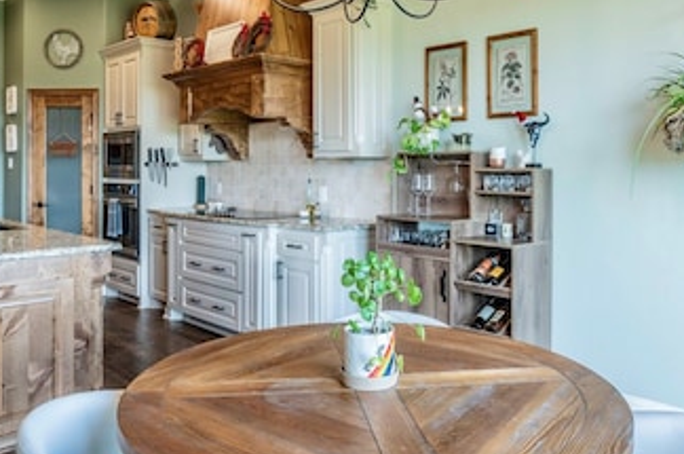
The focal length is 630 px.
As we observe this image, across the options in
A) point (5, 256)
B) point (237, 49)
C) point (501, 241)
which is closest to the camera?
point (5, 256)

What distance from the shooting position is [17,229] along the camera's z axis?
3.78m

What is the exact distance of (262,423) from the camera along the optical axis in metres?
1.38

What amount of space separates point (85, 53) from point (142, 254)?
214 centimetres

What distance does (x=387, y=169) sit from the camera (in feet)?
14.5

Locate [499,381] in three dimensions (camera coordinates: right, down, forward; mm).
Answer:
(398, 385, 1647)

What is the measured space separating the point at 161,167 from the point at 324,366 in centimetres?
465

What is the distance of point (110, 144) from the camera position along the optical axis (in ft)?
20.2

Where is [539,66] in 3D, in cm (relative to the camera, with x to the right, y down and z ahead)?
(110, -90, 348)

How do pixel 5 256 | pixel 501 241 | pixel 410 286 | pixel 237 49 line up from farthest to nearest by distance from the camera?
pixel 237 49, pixel 501 241, pixel 5 256, pixel 410 286

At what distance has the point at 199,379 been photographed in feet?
5.35

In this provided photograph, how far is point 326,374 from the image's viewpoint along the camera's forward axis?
1.69 m

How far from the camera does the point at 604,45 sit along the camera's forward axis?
3.21 metres

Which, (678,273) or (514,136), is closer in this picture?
(678,273)

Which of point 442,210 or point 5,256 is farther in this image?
point 442,210

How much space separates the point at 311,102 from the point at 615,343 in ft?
8.69

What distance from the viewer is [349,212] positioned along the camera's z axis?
4.79m

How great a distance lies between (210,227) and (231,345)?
3112 mm

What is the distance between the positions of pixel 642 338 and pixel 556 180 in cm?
90

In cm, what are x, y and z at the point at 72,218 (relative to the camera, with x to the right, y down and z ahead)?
(-271, -10, 638)

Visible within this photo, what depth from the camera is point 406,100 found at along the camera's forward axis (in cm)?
421

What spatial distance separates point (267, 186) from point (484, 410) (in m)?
4.30

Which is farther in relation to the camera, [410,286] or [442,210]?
[442,210]
